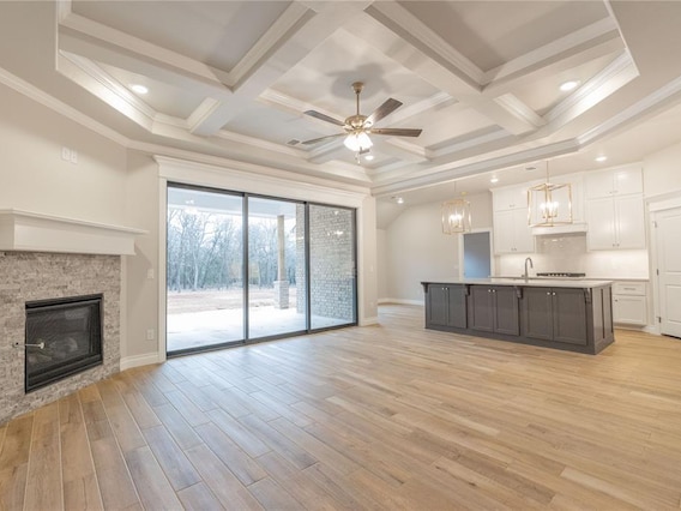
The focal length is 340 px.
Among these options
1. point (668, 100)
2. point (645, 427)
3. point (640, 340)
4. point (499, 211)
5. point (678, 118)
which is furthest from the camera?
point (499, 211)

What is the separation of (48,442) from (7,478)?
1.46 feet

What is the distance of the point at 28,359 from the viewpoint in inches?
121

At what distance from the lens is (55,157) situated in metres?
3.38

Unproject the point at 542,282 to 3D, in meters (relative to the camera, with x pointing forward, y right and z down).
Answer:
(5.38, 3.12, 0.42)

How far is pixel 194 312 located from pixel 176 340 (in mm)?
481

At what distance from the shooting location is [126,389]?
353 cm

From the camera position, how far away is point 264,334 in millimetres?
5766

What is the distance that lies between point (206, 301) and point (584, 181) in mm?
7268

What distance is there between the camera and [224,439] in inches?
98.4

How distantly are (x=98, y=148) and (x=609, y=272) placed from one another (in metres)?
8.68

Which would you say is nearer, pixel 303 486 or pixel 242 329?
pixel 303 486

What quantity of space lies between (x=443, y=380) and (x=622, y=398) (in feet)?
5.17

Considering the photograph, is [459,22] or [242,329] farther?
[242,329]

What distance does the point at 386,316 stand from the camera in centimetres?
839

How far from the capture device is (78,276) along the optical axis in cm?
361

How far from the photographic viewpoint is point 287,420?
280 centimetres

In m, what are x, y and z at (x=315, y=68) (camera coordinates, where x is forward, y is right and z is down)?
(3.26, -0.24, -1.77)

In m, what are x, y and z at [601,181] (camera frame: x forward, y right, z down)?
(6.56, 4.91, -1.39)

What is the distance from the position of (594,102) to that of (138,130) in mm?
5121

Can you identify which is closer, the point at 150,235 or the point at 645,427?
the point at 645,427

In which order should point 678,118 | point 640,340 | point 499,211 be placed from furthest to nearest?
point 499,211, point 640,340, point 678,118

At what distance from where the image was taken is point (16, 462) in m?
2.23
